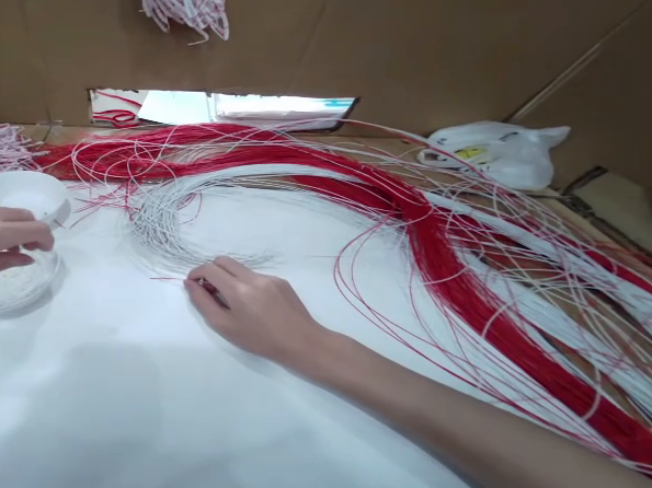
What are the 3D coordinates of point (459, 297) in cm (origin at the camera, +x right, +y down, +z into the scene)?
(11.2, 6.7, 45.5)

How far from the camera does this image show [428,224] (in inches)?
19.93

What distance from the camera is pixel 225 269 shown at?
30.5 centimetres

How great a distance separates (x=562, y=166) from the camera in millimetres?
698

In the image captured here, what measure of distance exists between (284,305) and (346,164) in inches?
13.15

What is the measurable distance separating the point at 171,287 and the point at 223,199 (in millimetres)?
180

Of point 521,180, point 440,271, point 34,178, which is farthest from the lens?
point 521,180

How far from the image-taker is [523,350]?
1.440 ft

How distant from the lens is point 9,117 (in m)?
0.390

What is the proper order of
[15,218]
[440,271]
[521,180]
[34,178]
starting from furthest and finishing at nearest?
[521,180], [440,271], [34,178], [15,218]

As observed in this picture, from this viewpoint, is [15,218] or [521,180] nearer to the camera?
[15,218]

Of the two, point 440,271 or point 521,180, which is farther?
point 521,180

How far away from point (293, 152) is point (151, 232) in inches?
11.36

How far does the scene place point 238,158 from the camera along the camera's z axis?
1.661ft

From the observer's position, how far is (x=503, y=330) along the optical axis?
1.474 feet

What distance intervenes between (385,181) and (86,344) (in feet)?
1.459

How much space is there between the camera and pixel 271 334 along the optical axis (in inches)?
11.51

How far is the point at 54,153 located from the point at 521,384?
22.44 inches

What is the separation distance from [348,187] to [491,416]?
337 millimetres

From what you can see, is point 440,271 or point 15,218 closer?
point 15,218

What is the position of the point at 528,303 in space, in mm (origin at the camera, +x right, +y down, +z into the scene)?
(168, 72, 481)

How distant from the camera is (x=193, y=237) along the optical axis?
1.237 ft

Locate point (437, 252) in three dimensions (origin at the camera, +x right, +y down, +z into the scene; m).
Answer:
(0.103, 0.011, 0.482)
